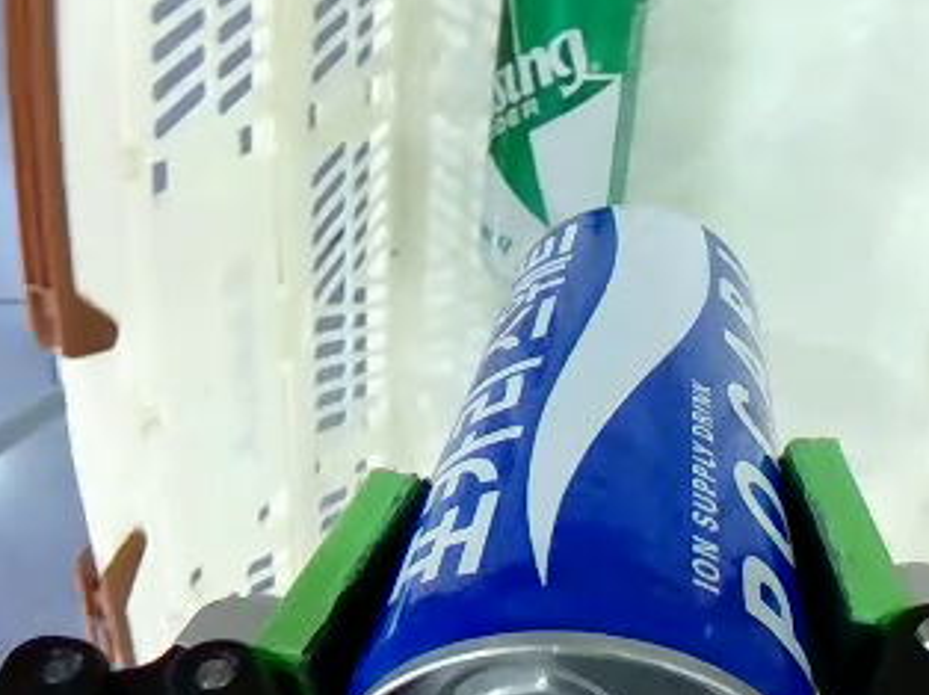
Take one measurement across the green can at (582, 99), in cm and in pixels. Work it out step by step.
Physical span ≈ 5.0 cm
Edge pixels: (491, 89), (635, 106)
Span in pixels = √((635 − 491)² + (106 − 89)²) = 145 px
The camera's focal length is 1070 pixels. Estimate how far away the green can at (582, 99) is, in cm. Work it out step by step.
Depth = focal length × physical span / span in pixels = 1070 × 5.0 / 145 = 36.9 cm
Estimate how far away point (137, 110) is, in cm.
27.8
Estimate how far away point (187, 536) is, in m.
0.335
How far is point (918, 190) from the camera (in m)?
0.380
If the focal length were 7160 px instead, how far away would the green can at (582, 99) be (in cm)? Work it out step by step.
Depth = focal length × physical span / span in pixels = 7160 × 5.0 / 145 = 246.9 cm
